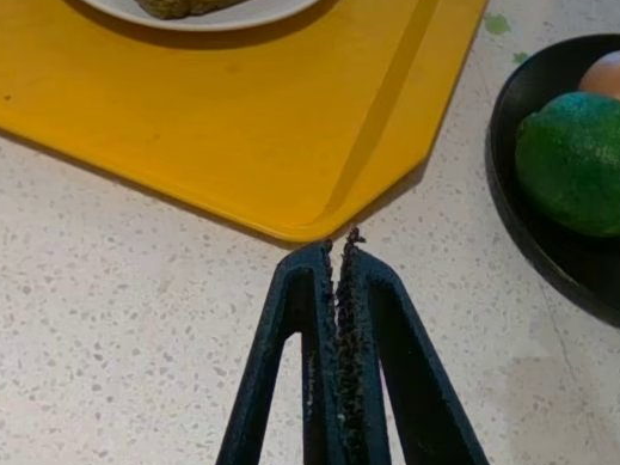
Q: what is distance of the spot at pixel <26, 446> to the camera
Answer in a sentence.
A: Looking through the camera, the spot at pixel <26, 446> is about 312 millimetres away.
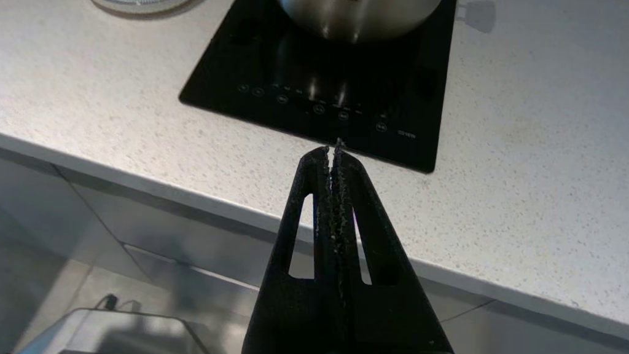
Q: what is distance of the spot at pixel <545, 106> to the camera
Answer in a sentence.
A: Looking through the camera, the spot at pixel <545, 106> is about 535 millimetres away.
